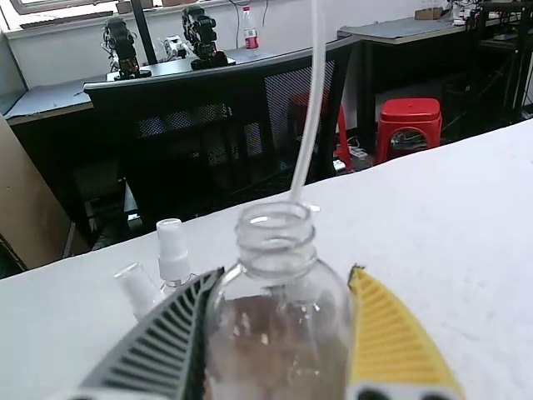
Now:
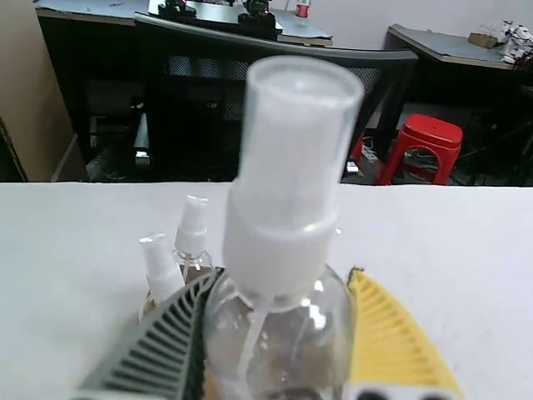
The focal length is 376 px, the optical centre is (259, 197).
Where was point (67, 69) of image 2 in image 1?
[50, 166]
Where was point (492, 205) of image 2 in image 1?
[482, 152]
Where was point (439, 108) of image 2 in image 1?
[410, 89]
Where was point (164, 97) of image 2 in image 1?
[136, 155]
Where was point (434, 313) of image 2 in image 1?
[456, 272]
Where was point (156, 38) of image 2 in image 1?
[111, 103]
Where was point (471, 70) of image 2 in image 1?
[428, 44]
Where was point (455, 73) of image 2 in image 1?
[413, 52]
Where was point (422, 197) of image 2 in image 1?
[410, 166]
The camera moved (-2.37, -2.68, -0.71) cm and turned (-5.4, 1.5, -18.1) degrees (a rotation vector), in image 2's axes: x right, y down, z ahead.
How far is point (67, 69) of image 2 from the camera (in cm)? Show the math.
Match in image 1: (50, 166)
Lens distortion: small
Corrected for the turn = (50, 166) rotated by (5.4, -1.5, 18.1) degrees = (59, 62)
Disparity in x = 59 − 67 = -8 px, too small to triangulate
Estimated depth ≈ 146.1 cm
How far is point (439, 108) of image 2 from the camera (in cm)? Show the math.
Match in image 1: (410, 89)
Lens distortion: small
Corrected for the turn = (410, 89) rotated by (5.4, -1.5, 18.1) degrees = (434, 104)
Disparity in x = 434 − 439 = -5 px, too small to triangulate
Estimated depth ≈ 204.1 cm
